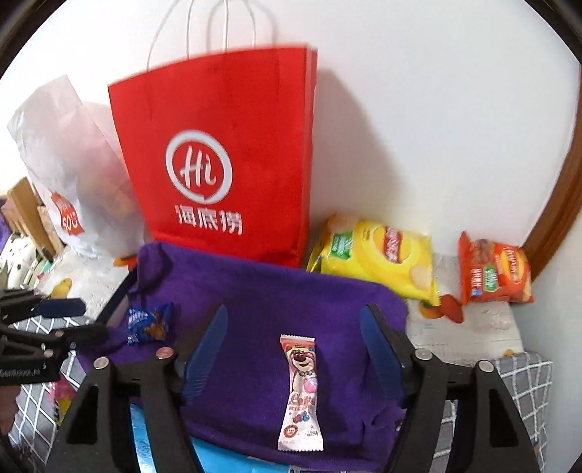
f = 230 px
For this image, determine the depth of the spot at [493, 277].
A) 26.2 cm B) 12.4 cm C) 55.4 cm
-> A) 26.2 cm
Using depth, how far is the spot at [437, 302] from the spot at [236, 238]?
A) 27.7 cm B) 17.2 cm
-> A) 27.7 cm
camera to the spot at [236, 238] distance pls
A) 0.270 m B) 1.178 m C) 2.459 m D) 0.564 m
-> A) 0.270 m
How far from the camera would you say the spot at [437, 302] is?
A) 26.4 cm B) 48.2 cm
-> A) 26.4 cm
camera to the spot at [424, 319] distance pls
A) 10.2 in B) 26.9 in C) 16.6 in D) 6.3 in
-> A) 10.2 in
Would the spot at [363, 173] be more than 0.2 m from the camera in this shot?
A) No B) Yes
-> B) Yes
